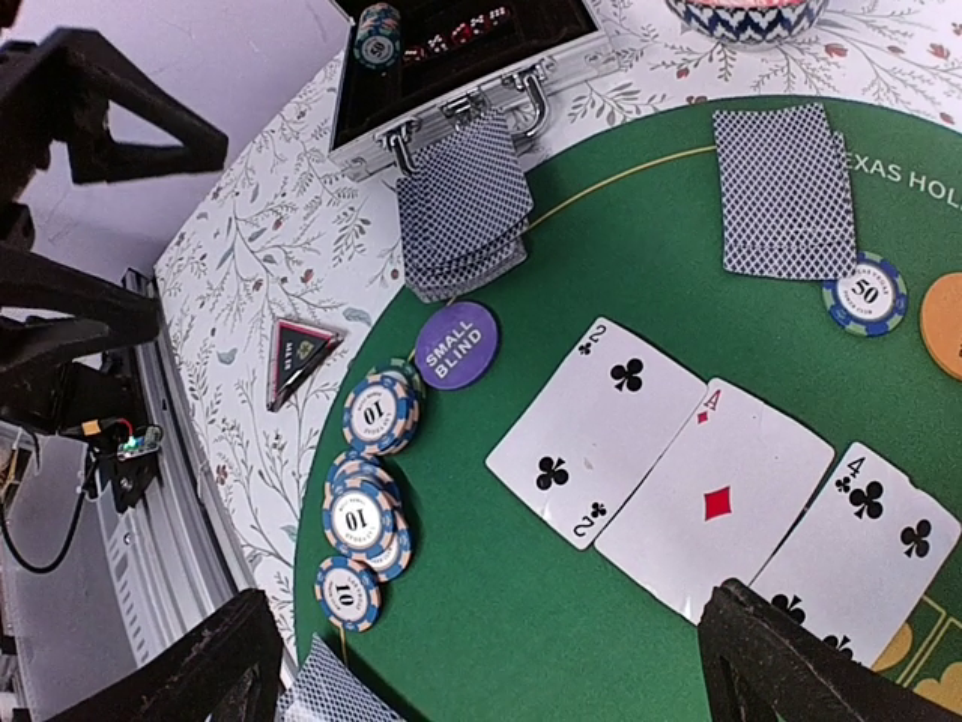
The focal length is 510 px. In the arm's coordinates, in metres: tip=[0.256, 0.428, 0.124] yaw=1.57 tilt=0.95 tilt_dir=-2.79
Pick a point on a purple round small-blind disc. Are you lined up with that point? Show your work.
Purple round small-blind disc: pixel (456, 352)
Going straight down, the gripper lands at: (612, 593)
Gap right in the image ≈ -0.066 m
Gap up in the image ≈ 0.117 m
Image right, in the arm's axes = (cos(yaw), sin(yaw)) = (cos(1.57), sin(1.57)) = (0.001, 1.000)
Image up, in the arm's axes = (-sin(yaw), cos(yaw)) = (-1.000, 0.001)
Move = gap right × image right + gap up × image up = -0.066 × (0.001, 1.000) + 0.117 × (-1.000, 0.001) = (-0.117, -0.066) m
New position = tip + move = (0.256, 0.428) + (-0.117, -0.066) = (0.139, 0.362) m
Distance to move = √((-0.117)² + (-0.066)²) = 0.134 m
Lined up (within 0.02 m)? 0.134 ≥ 0.02, so no
